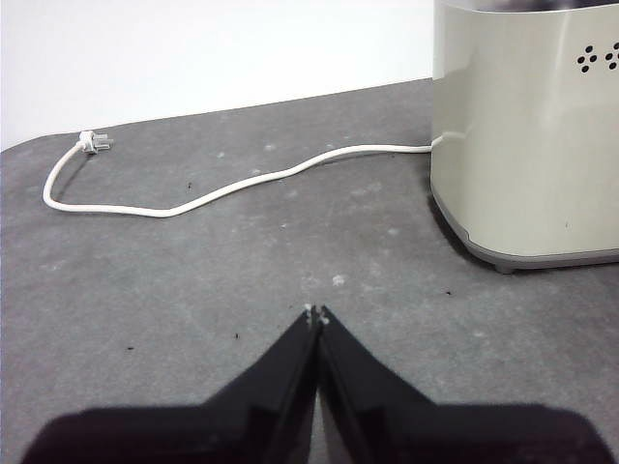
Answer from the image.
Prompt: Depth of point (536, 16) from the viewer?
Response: 0.209 m

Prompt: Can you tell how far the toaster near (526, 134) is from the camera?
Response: 0.242 m

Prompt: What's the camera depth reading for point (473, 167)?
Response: 0.286 m

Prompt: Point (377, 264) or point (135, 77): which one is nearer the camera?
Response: Point (377, 264)

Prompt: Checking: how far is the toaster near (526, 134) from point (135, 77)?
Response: 0.655 m

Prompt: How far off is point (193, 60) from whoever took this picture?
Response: 0.708 m

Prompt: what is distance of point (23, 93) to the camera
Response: 0.710 m

